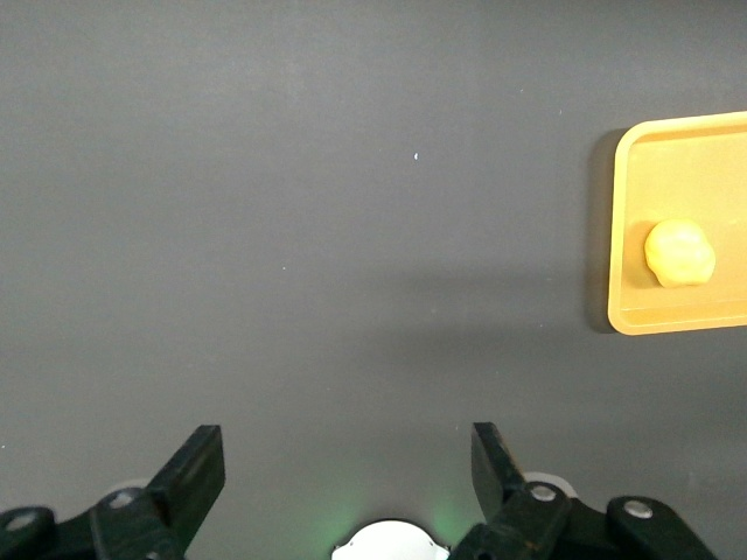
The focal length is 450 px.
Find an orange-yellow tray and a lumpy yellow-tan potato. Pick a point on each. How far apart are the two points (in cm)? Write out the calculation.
Orange-yellow tray: at (681, 168), depth ≈ 55.0 cm
Lumpy yellow-tan potato: at (681, 257), depth ≈ 54.3 cm
Offset in the image plane ≈ 11.0 cm
Depth offset = 55.0 - 54.3 = 0.7 cm
Straight-line distance = √(offset in the image plane² + depth offset²) = √(11.0² + 0.7²) = 11.0 cm
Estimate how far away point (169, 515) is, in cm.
11.4
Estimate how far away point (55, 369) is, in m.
0.64
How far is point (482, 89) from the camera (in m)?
0.53
